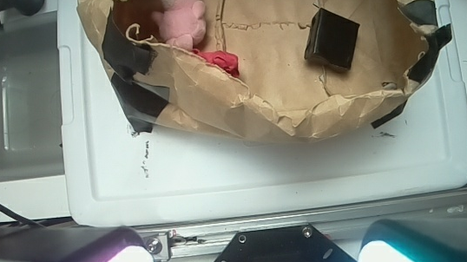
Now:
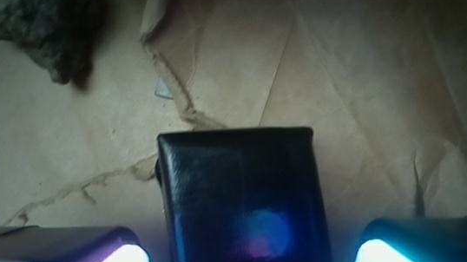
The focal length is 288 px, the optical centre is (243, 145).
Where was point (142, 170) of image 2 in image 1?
[301, 25]
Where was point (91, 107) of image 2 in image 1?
[291, 0]
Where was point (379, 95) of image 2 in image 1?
[387, 30]
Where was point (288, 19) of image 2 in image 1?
out of view
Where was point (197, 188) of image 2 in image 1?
[325, 23]
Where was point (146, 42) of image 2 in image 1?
out of view
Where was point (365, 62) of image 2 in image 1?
[386, 17]
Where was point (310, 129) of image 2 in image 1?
[359, 24]
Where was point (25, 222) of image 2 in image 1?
[259, 26]
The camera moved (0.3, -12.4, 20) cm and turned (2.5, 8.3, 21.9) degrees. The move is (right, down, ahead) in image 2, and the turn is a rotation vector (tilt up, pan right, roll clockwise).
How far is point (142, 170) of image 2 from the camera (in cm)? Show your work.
In image 1: (301, 25)
Lens distortion: small
Corrected for the turn = (301, 25) rotated by (-2.5, -8.3, -21.9) degrees = (214, 35)
Shift in y = 35 − 170 = -135 px
Pixels from centre = 35 − 145 = -110 px
Depth = (focal length × move down − pixels from centre × move ahead) / shift = (288 × (-12.4) − (-110) × 20) / (-135) = (-3571.2 − (-2200)) / (-135) = -1371.2 / (-135) = 10.2 cm
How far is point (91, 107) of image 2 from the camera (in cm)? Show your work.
In image 1: (291, 0)
Lens distortion: small
Corrected for the turn = (291, 0) rotated by (-2.5, -8.3, -21.9) degrees = (196, 16)
Shift in x = 196 − 91 = 105 px
Pixels from centre = 196 − 243 = -47 px
Depth = (focal length × move right − pixels from centre × move ahead) / shift = (288 × 0.3 − (-47) × 20) / 105 = (86.4 − (-940)) / 105 = 1026.4 / 105 = 9.8 cm
